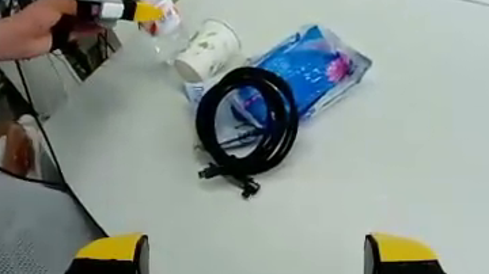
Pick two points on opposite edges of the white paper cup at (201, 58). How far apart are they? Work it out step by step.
True span: about 9.6 cm
Edges: (183, 78), (230, 28)
Apparent span = sqrt((230 - 183)^2 + (78 - 28)^2) = 69 px
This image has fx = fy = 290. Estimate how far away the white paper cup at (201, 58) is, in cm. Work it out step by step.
Distance = focal length * true span / apparent span = 290 * 9.6 / 69 = 40.3 cm
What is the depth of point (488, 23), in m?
0.319
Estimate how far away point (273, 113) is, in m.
0.278
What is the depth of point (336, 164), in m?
0.258
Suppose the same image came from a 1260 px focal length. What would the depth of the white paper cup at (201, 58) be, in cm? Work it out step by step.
Distance = focal length * true span / apparent span = 1260 * 9.6 / 69 = 175.3 cm
